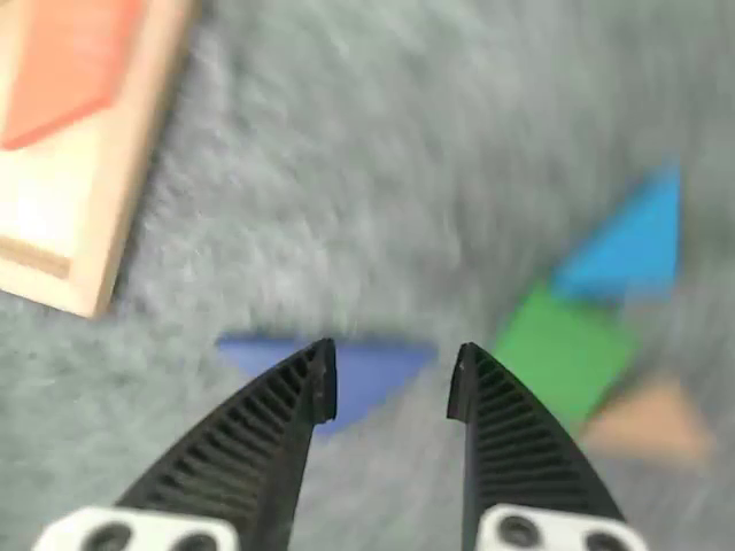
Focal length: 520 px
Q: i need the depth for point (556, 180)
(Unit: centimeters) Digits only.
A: 15.1
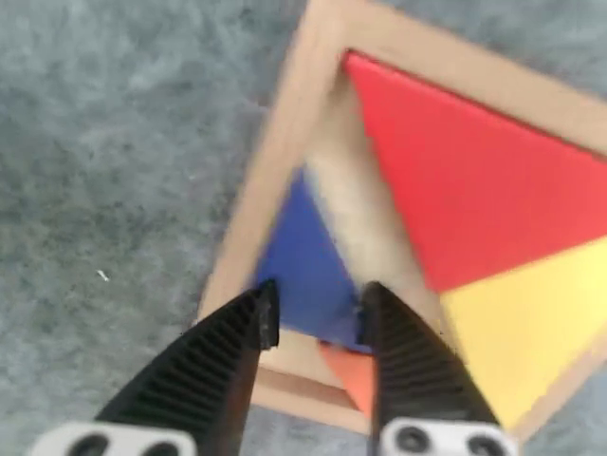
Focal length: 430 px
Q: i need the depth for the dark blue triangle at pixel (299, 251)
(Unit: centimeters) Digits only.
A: 12.0
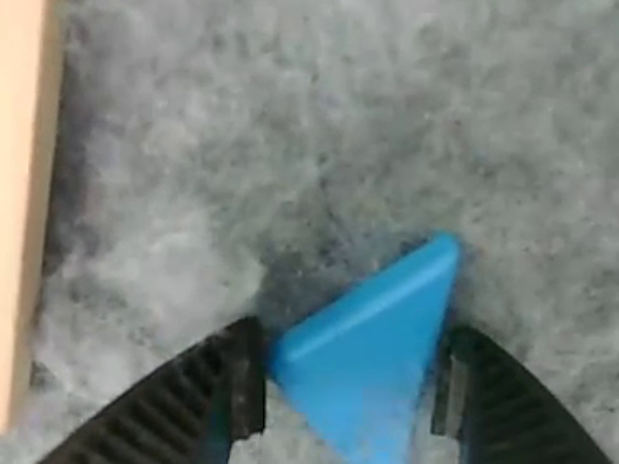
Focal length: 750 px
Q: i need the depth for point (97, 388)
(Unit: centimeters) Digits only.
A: 12.4
